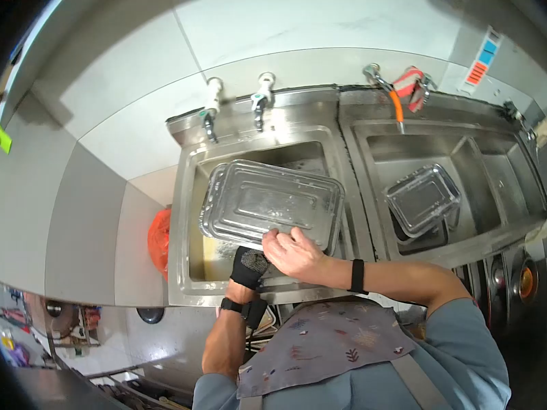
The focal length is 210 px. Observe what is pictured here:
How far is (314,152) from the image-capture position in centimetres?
68.5

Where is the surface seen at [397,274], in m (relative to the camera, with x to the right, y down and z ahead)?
(0.214, 0.120, 0.305)

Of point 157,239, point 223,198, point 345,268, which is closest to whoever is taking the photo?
point 345,268

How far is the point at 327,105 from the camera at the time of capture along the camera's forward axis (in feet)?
2.135

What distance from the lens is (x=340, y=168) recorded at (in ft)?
1.965

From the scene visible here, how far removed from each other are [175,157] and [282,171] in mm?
506

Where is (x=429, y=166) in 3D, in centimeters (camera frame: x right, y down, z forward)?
(58.8, -15.4, 63.2)

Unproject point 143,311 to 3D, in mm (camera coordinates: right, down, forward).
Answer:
(-1269, 994, 1539)

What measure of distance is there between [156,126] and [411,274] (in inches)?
35.81

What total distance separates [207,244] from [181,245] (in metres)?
0.120

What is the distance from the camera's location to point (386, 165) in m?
0.766

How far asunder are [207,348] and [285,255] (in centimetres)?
26.5

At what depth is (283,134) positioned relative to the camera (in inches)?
27.77

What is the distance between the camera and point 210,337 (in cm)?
37.0

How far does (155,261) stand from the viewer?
965 millimetres

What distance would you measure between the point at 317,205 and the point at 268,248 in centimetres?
14.3

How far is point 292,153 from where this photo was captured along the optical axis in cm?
71.2

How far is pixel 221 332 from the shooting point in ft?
1.222

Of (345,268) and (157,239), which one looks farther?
(157,239)

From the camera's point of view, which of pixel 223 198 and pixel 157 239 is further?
pixel 157 239

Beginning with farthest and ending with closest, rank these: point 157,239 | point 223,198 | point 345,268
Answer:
point 157,239, point 223,198, point 345,268

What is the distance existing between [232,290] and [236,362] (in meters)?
0.168
